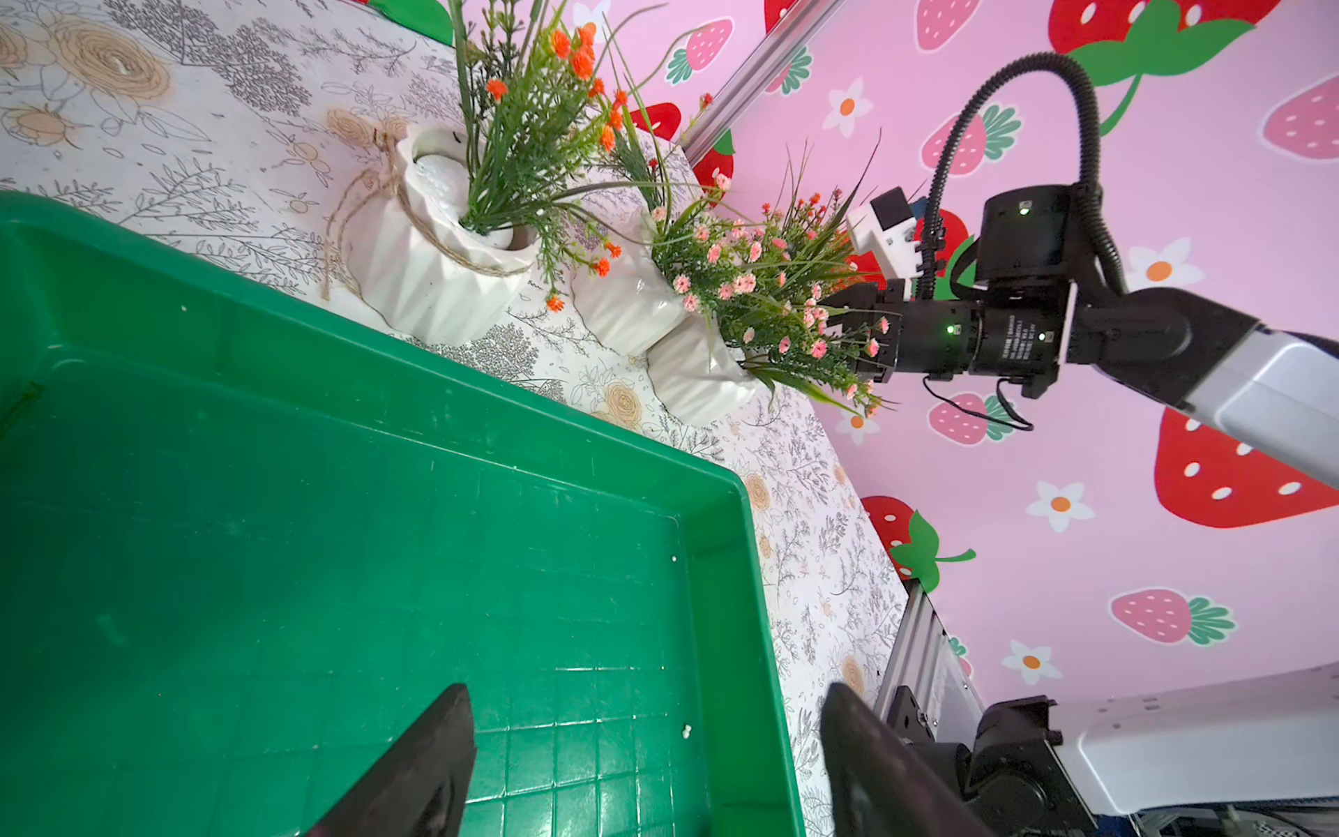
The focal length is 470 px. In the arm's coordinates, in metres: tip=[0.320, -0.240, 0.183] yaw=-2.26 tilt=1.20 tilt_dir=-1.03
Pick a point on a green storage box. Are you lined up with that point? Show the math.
Green storage box: pixel (309, 527)
Where the gripper would land if lowered straight down: (397, 742)
Offset right in the picture ≈ -0.060 m
Offset up in the picture ≈ 0.075 m
Picture right, in the arm's axes = (cos(yaw), sin(yaw)) = (cos(-2.26), sin(-2.26)) = (-0.636, -0.772)
Picture up, in the arm's axes = (-sin(yaw), cos(yaw)) = (0.772, -0.636)
Move = offset right × picture right + offset up × picture up = -0.060 × (-0.636, -0.772) + 0.075 × (0.772, -0.636) = (0.096, -0.001) m
Goal = tip + move = (0.320, -0.240) + (0.096, -0.001) = (0.416, -0.241) m
Distance to move = √(0.096² + (-0.001)²) = 0.096 m
Lined up (within 0.02 m)? 0.096 ≥ 0.02, so no
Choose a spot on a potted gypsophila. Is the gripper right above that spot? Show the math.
Potted gypsophila: pixel (467, 216)
Where the gripper would land if lowered straight down: (397, 742)
Offset right in the picture ≈ -0.051 m (as if seen from straight overhead; perspective puts the point's pixel right of the landing spot)
Offset up in the picture ≈ 0.219 m
Picture right, in the arm's axes = (cos(yaw), sin(yaw)) = (cos(-2.26), sin(-2.26)) = (-0.636, -0.772)
Picture up, in the arm's axes = (-sin(yaw), cos(yaw)) = (0.772, -0.636)
Move = offset right × picture right + offset up × picture up = -0.051 × (-0.636, -0.772) + 0.219 × (0.772, -0.636) = (0.202, -0.100) m
Goal = tip + move = (0.320, -0.240) + (0.202, -0.100) = (0.522, -0.340) m
Distance to move = √(0.202² + (-0.100)²) = 0.225 m
Lined up (within 0.02 m)? 0.225 ≥ 0.02, so no
